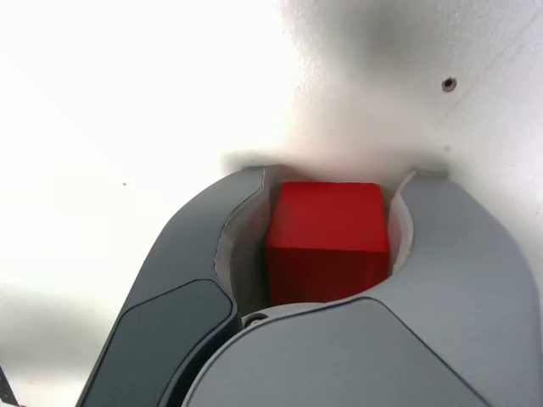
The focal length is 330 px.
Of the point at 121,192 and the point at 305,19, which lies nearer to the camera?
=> point at 305,19
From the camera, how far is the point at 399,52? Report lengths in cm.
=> 10.4
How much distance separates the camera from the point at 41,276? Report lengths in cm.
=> 21.3
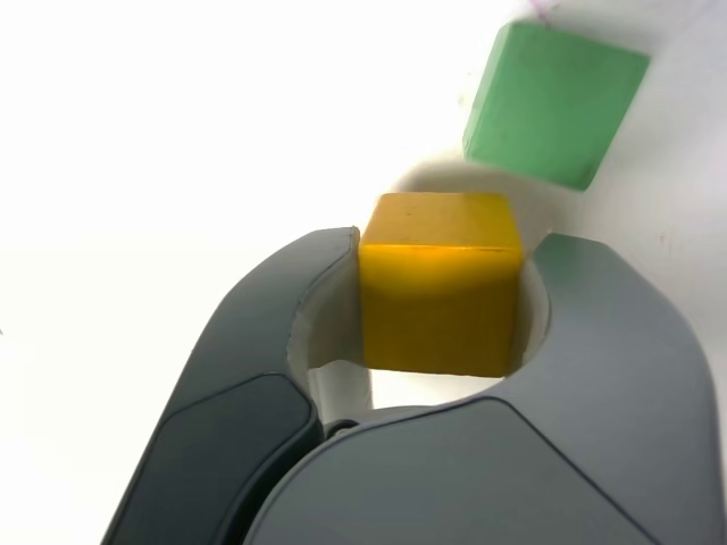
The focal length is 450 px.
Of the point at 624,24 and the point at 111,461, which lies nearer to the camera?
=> point at 624,24
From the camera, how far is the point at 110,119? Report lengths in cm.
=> 19.8
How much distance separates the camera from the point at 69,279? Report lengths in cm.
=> 24.4
